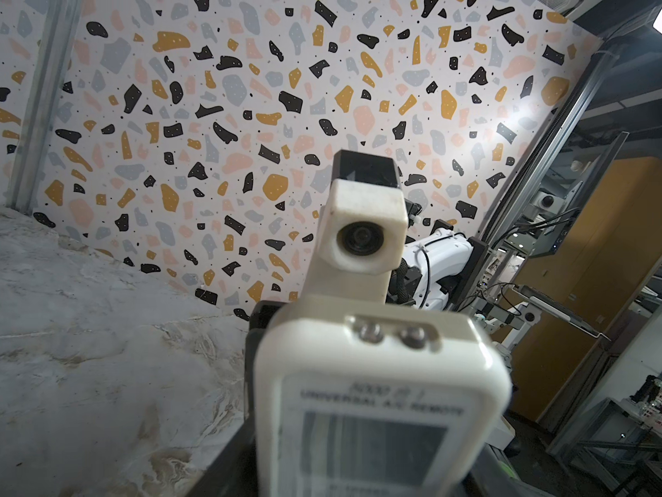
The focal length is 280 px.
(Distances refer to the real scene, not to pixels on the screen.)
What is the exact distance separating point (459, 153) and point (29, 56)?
928 mm

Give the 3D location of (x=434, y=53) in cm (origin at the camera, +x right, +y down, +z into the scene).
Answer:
(25.0, -43.4, 66.9)

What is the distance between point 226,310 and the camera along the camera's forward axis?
754mm

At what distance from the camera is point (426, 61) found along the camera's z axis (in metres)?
0.67

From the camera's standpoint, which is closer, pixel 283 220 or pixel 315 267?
pixel 315 267

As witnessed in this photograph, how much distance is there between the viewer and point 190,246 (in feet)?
2.38

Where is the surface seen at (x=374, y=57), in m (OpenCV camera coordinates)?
(0.105, -0.418, 0.670)

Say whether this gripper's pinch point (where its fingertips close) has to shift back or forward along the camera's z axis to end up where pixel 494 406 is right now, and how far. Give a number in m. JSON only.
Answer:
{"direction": "back", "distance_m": 0.044}

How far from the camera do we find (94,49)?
644mm

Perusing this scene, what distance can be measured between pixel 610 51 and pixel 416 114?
0.44 meters

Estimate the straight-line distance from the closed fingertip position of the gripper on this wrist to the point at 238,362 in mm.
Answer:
516

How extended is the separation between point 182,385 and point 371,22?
31.11 inches

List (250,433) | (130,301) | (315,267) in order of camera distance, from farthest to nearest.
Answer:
(130,301), (315,267), (250,433)

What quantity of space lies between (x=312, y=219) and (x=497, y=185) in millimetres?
496

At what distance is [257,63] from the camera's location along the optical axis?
2.177 feet

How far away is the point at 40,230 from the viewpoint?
0.63 m

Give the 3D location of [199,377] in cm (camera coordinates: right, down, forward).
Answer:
(-21.8, 20.2, 47.5)

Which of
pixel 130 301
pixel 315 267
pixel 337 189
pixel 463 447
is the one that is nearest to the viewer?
pixel 463 447

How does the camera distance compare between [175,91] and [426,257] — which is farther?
[175,91]

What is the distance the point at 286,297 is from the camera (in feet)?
2.47

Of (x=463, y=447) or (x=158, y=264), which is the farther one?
(x=158, y=264)

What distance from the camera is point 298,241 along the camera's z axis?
73.3cm

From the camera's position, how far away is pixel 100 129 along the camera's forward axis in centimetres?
67.5

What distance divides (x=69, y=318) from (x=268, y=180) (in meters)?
0.44

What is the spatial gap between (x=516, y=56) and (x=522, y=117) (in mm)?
130

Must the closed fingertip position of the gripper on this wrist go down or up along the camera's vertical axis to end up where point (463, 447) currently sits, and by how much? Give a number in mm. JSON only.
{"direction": "up", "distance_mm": 18}

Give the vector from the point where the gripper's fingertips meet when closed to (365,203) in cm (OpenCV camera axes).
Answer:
(0.8, -7.2, 2.2)
